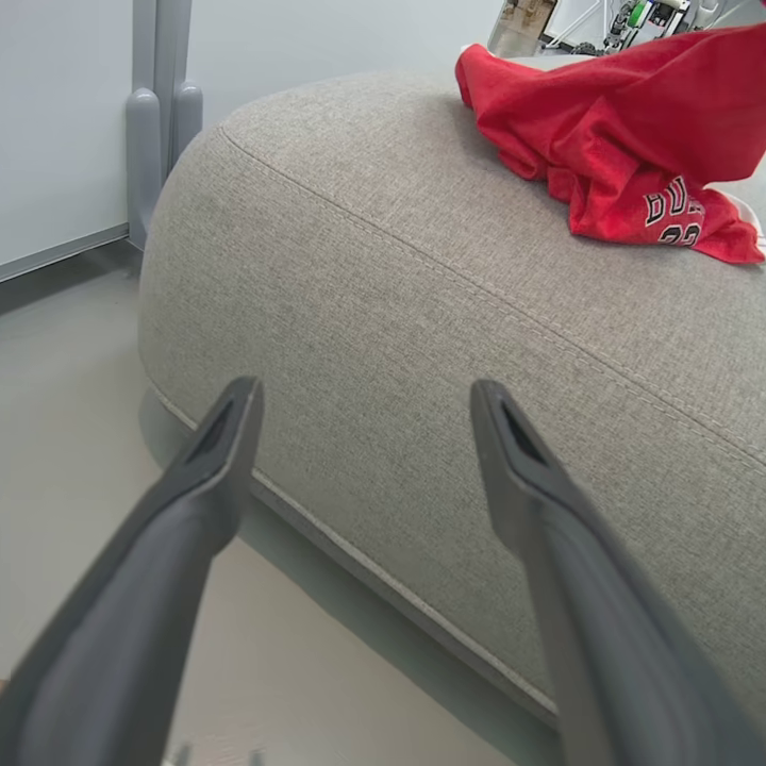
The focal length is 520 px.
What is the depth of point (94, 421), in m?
0.52
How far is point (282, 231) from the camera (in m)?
0.30
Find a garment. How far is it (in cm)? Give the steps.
Location: (646, 123)
Edge pixels: (669, 37), (702, 252)
Span in pixels = √((702 − 669)² + (252 − 37)²) = 218 px
Actual span ≈ 12.1 cm
Depth = focal length × actual span ÷ span in pixels = 520 × 12.1 ÷ 218 = 28.9 cm
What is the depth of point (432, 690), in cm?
43.3
